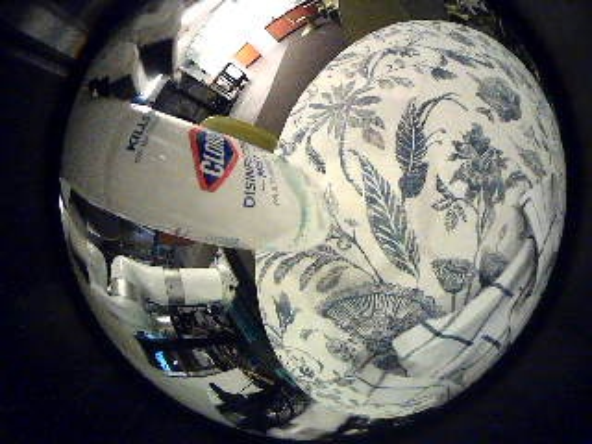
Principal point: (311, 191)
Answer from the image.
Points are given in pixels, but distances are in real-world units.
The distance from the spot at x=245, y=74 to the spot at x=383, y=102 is 177.2 inches.
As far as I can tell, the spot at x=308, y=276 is 5.1 inches from the camera.
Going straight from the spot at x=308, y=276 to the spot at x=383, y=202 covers 4.2 inches.
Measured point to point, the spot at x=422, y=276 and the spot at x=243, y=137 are 28.1 inches apart.
